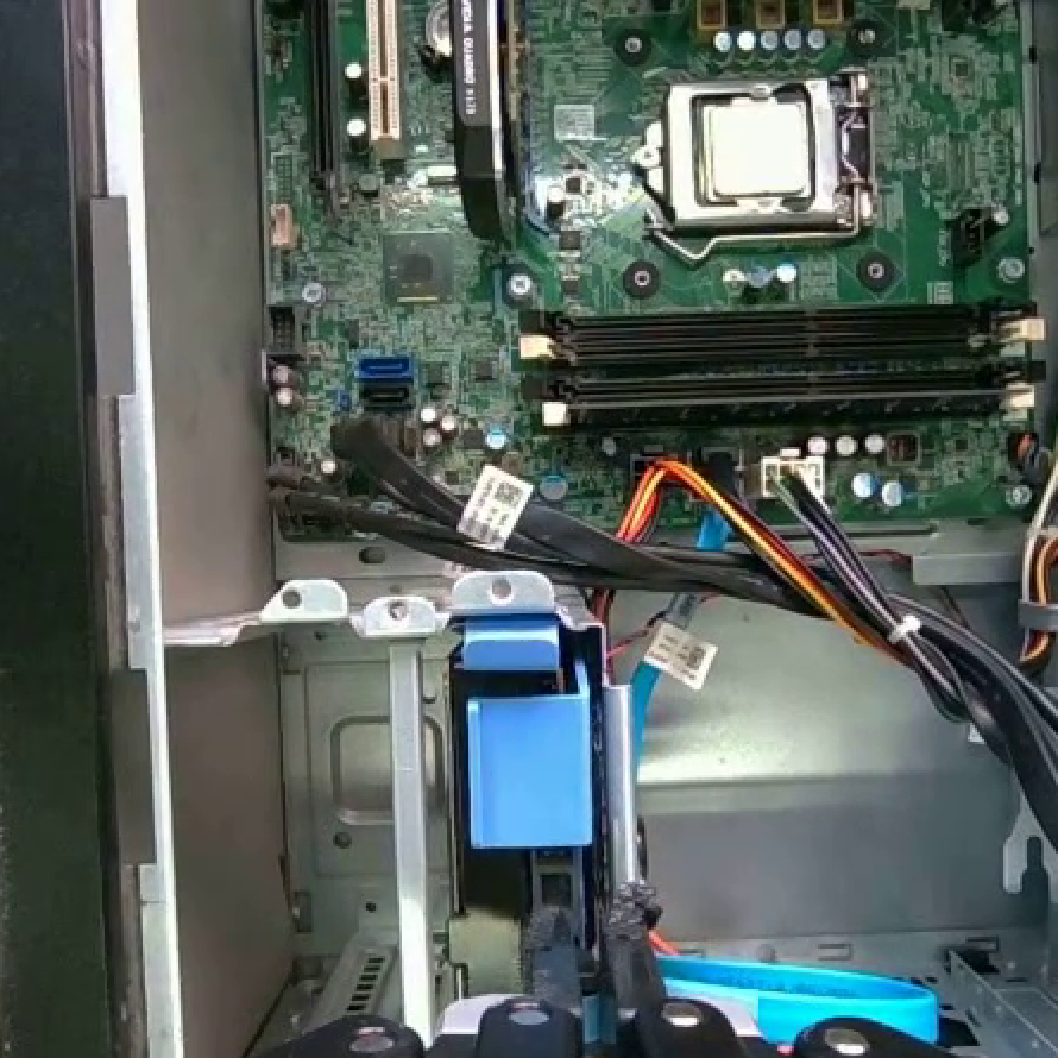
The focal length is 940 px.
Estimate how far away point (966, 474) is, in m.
0.30
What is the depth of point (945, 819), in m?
0.32
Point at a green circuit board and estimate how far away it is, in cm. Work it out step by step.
Location: (343, 262)
Edge pixels: (267, 262), (1025, 262)
Size in the image = 1025 - 267 = 758 px
Actual size ≈ 24.3 cm
Depth = focal length × actual size / size in the image = 940 × 24.3 / 758 = 30.1 cm
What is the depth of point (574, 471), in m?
0.30
